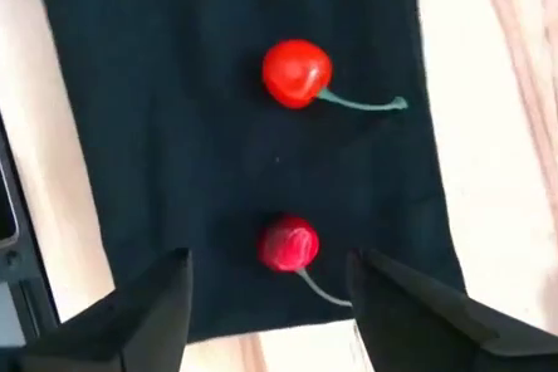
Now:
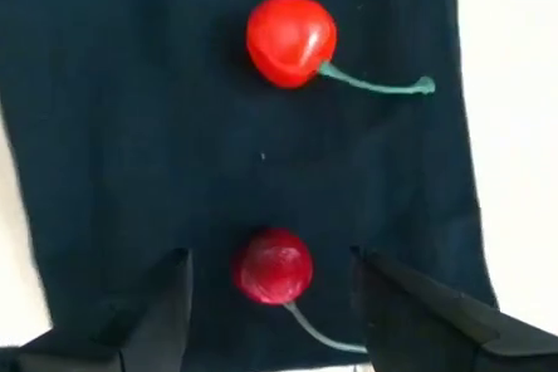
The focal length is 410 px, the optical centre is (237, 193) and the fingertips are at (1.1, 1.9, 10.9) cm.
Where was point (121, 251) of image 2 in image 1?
[170, 234]
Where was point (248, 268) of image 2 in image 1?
[269, 243]
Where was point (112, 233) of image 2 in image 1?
[163, 220]
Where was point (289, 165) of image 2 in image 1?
[297, 166]
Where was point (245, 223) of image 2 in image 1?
[265, 210]
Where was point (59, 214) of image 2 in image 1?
[121, 206]
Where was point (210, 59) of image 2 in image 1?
[234, 88]
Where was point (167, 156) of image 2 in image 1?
[204, 160]
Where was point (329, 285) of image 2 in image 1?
[331, 257]
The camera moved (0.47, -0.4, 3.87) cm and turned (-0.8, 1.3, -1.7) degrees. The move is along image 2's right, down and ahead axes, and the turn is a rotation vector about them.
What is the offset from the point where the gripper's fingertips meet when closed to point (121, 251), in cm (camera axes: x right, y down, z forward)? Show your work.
Same point in image 1: (170, 234)
Lens distortion: small
Without the rotation = (170, 234) rotated by (0.8, -1.3, 1.7) degrees = (159, 226)
Parallax in x = 159 - 121 = 38 px
Pixels from centre = 159 - 237 = -78 px
Depth = (focal length * move right - pixels from centre * move ahead) / parallax = (410 * 0.47 - (-78) * 3.87) / 38 = (192.7 - (-301.86)) / 38 = 494.56 / 38 = 13.0 cm
Right of the camera = (x - centre x) * depth / focal length = (121 - 237) * 13.0 / 410 = -3.7 cm
Down from the camera = (y - centre y) * depth / focal length = (251 - 193) * 13.0 / 410 = 1.8 cm
From the fingertips = (right, down, depth) - fingertips = (-3.7, 1.8, 13.0) - (1.1, 1.9, 10.9) = (-4.8, -0.1, 2.1) cm
Between the fingers? no
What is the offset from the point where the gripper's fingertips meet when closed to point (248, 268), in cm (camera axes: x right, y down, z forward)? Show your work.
Same point in image 1: (269, 243)
Lens distortion: small
Without the rotation = (269, 243) rotated by (0.8, -1.3, 1.7) degrees = (258, 238)
Parallax in y = 238 - 268 = -30 px
Pixels from centre = 238 - 193 = 45 px
Depth = (focal length * move down - pixels from centre * move ahead) / parallax = (410 * (-0.4) - 45 * 3.87) / (-30) = (-164 - 174.15) / (-30) = -338.15 / (-30) = 11.3 cm
Right of the camera = (x - centre x) * depth / focal length = (248 - 237) * 11.3 / 410 = 0.3 cm
Down from the camera = (y - centre y) * depth / focal length = (268 - 193) * 11.3 / 410 = 2.1 cm
From the fingertips = (right, down, depth) - fingertips = (0.3, 2.1, 11.3) - (1.1, 1.9, 10.9) = (-0.8, 0.2, 0.4) cm
Between the fingers? yes
